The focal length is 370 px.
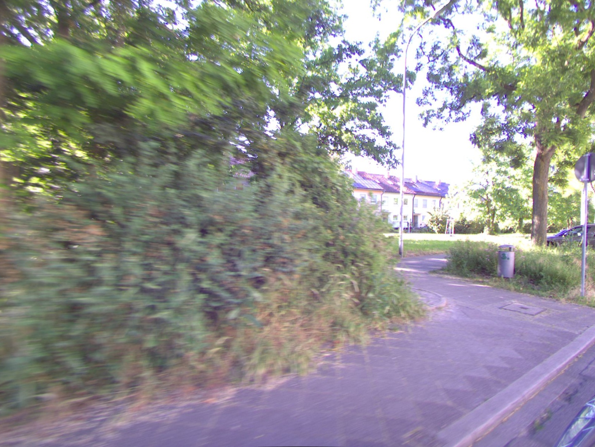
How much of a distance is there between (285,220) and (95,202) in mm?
1849

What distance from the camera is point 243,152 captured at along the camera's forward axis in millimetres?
5235

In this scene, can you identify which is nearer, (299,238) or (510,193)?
(299,238)

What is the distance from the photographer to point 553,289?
7.77m

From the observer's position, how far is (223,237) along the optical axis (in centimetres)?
354

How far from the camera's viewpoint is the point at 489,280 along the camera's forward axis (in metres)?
8.87

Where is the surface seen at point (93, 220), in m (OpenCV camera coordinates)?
(-1.70, -0.02, 3.10)

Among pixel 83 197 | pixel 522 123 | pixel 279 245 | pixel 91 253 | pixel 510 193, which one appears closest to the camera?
pixel 91 253

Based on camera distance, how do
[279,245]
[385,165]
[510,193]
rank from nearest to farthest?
1. [279,245]
2. [385,165]
3. [510,193]

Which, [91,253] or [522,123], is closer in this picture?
[91,253]

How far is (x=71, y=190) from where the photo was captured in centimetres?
319

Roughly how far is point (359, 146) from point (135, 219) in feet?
52.3

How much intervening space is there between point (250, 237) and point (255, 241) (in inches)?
2.7

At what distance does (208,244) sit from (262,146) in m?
2.44

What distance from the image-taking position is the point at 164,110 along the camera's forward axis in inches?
122

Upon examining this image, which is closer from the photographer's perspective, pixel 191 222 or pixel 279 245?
pixel 191 222

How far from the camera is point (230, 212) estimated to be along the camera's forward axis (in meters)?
3.62

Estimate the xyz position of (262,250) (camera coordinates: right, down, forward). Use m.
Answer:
(-0.34, 0.25, 3.59)

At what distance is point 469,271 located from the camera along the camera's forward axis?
982 centimetres

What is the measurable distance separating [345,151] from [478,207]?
28122 mm

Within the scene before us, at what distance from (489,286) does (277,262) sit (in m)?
6.17

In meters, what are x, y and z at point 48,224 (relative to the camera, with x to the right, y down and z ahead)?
(-2.03, 0.01, 3.02)

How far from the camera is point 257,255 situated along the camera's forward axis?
4.27 m
